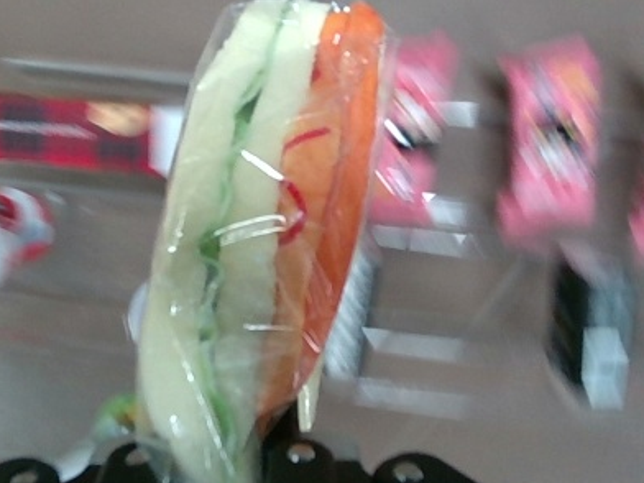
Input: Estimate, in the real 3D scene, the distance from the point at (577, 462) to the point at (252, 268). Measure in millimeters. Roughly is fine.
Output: 498 mm
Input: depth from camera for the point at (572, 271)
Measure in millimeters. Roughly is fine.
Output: 400 mm
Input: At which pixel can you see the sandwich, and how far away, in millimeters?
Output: (265, 232), 125 mm
